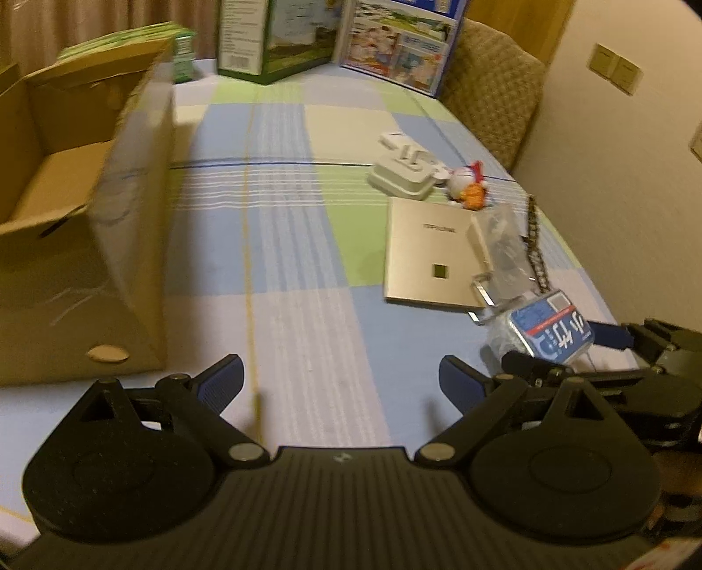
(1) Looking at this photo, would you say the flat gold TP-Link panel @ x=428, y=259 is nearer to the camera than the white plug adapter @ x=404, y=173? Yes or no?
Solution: Yes
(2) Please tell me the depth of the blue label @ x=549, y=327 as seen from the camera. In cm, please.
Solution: 19.4 cm
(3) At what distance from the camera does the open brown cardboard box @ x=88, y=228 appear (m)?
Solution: 0.085 m
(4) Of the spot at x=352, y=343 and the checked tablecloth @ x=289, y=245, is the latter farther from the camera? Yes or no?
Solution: Yes
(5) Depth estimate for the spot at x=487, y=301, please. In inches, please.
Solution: 9.6 in
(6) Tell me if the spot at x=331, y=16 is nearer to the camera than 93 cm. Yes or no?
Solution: Yes
